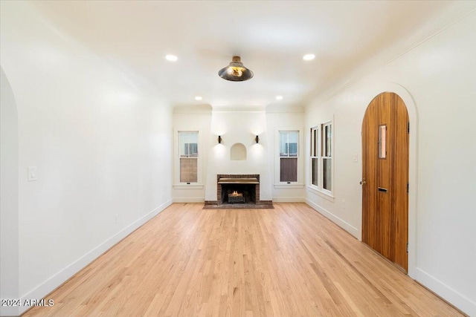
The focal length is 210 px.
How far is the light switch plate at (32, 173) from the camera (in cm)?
189.6
